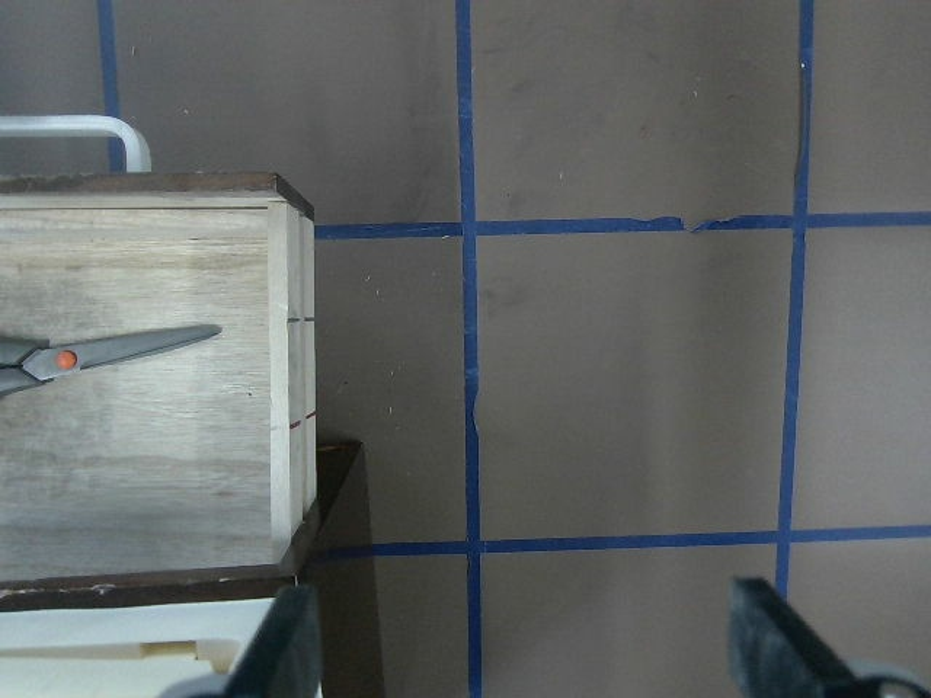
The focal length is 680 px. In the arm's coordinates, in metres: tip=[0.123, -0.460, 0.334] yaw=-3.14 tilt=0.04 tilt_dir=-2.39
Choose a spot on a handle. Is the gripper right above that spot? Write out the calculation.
Handle: at (82, 124)
Where the gripper would land: (476, 395)
Error right in the image ≈ -0.194 m
Error up in the image ≈ 0.160 m
Image right, in the arm's axes = (cos(yaw), sin(yaw)) = (cos(-3.14), sin(-3.14)) = (-1.000, -0.002)
Image up, in the arm's axes = (-sin(yaw), cos(yaw)) = (0.002, -1.000)
Move = error right × image right + error up × image up = -0.194 × (-1.000, -0.002) + 0.160 × (0.002, -1.000) = (0.194, -0.160) m
Target = tip + move = (0.123, -0.460) + (0.194, -0.160) = (0.317, -0.620) m
Distance to move = √(0.194² + (-0.160)²) = 0.251 m
Lined up (within 0.02 m)? 0.251 ≥ 0.02, so no
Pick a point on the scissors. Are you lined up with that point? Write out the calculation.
Scissors: at (31, 364)
Where the gripper would land: (476, 395)
Error right in the image ≈ -0.243 m
Error up in the image ≈ 0.040 m
Image right, in the arm's axes = (cos(yaw), sin(yaw)) = (cos(-3.14), sin(-3.14)) = (-1.000, -0.002)
Image up, in the arm's axes = (-sin(yaw), cos(yaw)) = (0.002, -1.000)
Move = error right × image right + error up × image up = -0.243 × (-1.000, -0.002) + 0.040 × (0.002, -1.000) = (0.243, -0.040) m
Target = tip + move = (0.123, -0.460) + (0.243, -0.040) = (0.366, -0.500) m
Distance to move = √(0.243² + (-0.040)²) = 0.246 m
Lined up (within 0.02 m)? 0.246 ≥ 0.02, so no
